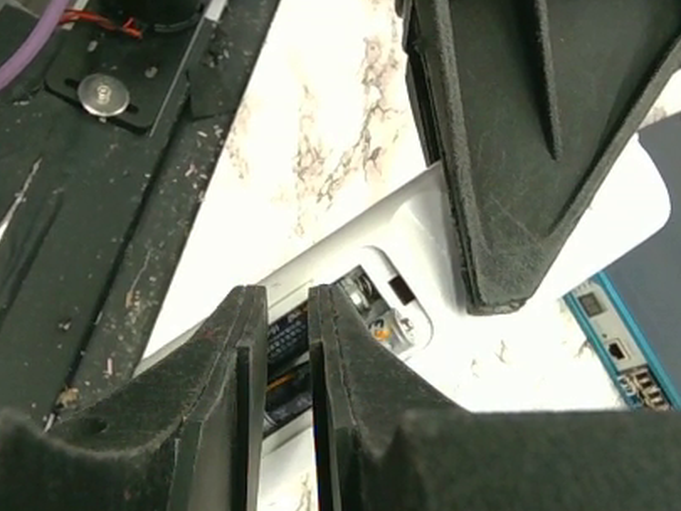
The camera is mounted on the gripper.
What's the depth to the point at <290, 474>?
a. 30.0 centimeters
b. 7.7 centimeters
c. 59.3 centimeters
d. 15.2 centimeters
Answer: d
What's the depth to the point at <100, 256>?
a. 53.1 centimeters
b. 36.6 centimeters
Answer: b
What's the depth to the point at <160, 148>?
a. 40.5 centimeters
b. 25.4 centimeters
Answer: a
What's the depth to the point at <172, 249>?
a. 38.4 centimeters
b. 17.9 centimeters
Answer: a
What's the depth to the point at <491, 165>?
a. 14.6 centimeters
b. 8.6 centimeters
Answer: a
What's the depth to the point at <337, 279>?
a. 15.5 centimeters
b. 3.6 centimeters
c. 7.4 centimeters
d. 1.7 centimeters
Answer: a
